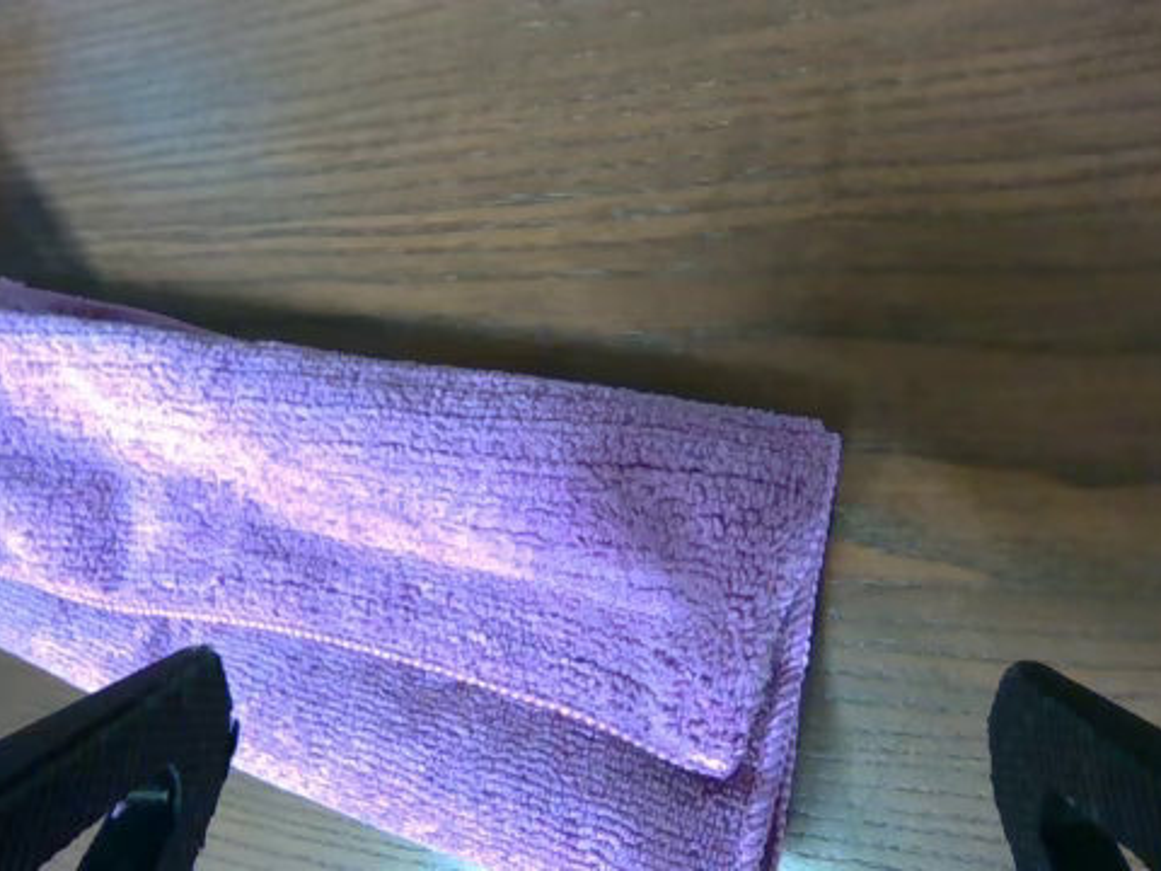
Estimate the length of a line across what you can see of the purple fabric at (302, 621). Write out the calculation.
Actual span ≈ 10.0 cm
Opposite edges: (275, 781), (348, 357)
Span in the image = sqrt((348 - 275)^2 + (781 - 357)^2) = 430 px
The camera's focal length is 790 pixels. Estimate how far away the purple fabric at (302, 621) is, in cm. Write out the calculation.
Depth = focal length * actual span / span in the image = 790 * 10.0 / 430 = 18.4 cm
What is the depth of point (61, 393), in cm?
21.7
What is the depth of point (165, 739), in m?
0.082
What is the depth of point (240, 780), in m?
0.215
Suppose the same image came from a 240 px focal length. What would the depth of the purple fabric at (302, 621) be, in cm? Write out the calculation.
Depth = focal length * actual span / span in the image = 240 * 10.0 / 430 = 5.6 cm
